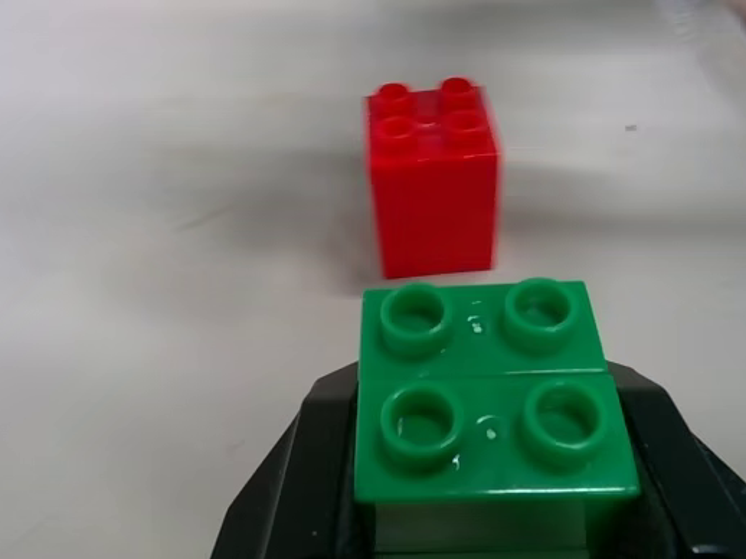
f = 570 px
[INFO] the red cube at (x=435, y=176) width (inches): 1.2
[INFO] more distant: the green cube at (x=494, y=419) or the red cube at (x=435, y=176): red cube
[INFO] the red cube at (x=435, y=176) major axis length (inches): 1.8
